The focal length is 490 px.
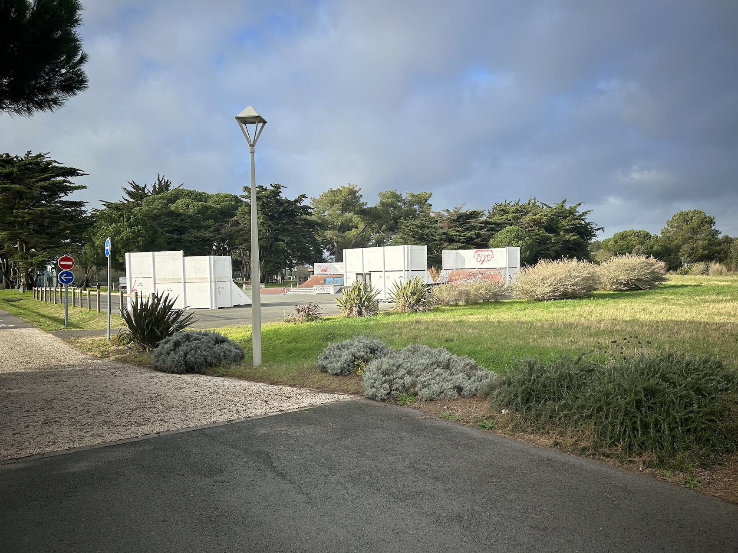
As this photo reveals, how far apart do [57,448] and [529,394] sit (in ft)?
15.1

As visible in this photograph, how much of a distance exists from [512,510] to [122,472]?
9.73ft

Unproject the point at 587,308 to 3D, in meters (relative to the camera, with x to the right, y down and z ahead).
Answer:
(6.99, 1.01, 15.66)

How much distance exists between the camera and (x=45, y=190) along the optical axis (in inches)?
1623

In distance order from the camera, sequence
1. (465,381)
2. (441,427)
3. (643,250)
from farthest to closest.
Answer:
1. (643,250)
2. (465,381)
3. (441,427)

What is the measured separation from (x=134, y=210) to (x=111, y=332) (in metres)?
43.9

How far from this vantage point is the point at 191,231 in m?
54.5

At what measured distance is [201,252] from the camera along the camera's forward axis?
180ft

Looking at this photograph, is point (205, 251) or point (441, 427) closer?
point (441, 427)

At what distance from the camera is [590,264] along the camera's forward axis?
21422 mm

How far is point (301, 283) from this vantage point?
50625mm

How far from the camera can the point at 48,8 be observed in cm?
650

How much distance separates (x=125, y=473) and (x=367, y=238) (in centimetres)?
7019

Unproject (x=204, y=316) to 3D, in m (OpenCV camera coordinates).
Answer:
(-6.39, 1.57, 19.02)

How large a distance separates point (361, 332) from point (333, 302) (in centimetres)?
1431

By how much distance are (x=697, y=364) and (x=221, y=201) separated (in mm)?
64082

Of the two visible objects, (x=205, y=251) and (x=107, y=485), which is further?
(x=205, y=251)

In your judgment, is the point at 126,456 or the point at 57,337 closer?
the point at 126,456

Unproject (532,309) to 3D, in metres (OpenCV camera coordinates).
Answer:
(5.41, 1.09, 16.17)

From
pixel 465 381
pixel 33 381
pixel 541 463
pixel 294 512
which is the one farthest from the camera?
pixel 33 381

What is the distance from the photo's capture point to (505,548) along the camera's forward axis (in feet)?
8.91

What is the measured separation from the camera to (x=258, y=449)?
436cm

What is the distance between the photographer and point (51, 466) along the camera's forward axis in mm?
4043
